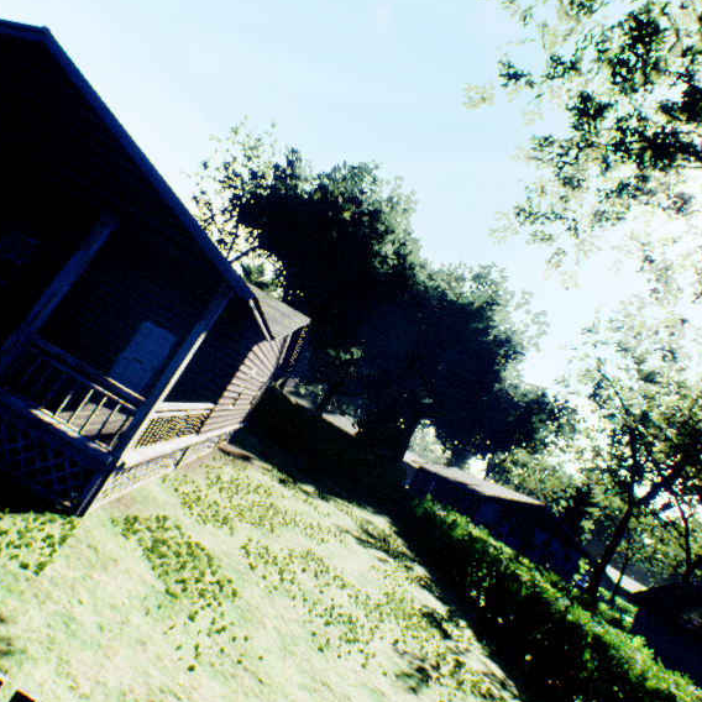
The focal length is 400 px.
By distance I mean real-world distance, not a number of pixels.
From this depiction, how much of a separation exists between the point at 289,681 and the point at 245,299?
5592 millimetres

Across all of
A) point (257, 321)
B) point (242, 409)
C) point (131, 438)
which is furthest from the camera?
point (242, 409)

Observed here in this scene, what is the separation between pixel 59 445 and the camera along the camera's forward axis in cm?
642

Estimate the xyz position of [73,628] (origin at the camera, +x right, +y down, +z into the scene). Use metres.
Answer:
(-3.06, 3.04, 4.33)

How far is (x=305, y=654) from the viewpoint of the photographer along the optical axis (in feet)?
21.0

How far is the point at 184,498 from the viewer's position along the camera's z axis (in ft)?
31.0

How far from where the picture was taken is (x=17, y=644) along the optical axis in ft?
12.4

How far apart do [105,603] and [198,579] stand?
5.94 ft

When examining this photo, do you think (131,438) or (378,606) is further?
(378,606)

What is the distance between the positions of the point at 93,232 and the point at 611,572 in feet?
340

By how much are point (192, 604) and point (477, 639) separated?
1008 centimetres

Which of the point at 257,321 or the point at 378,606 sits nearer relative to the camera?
the point at 257,321

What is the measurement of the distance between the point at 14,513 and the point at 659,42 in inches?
668

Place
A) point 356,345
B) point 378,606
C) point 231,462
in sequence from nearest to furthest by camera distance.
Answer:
1. point 378,606
2. point 231,462
3. point 356,345

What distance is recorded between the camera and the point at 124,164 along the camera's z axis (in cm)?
710

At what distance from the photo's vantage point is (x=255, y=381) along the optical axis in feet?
53.2

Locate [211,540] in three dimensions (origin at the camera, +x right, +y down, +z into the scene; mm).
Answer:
(-2917, 3946, 8269)

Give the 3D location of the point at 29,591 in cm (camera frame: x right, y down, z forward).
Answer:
(-366, 272, 443)

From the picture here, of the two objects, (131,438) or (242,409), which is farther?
(242,409)

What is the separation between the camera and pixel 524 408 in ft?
127

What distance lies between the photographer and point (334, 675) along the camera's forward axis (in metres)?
6.33

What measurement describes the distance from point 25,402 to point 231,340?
583 centimetres

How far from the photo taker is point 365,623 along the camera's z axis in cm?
876
